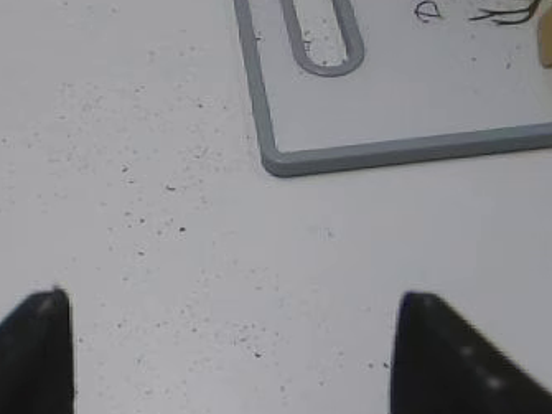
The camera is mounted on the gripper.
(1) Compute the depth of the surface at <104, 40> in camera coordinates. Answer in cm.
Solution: ~46.7 centimeters
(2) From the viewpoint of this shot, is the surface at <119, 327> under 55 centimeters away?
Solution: Yes
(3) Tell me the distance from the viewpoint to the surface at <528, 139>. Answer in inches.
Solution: ~16.6 inches
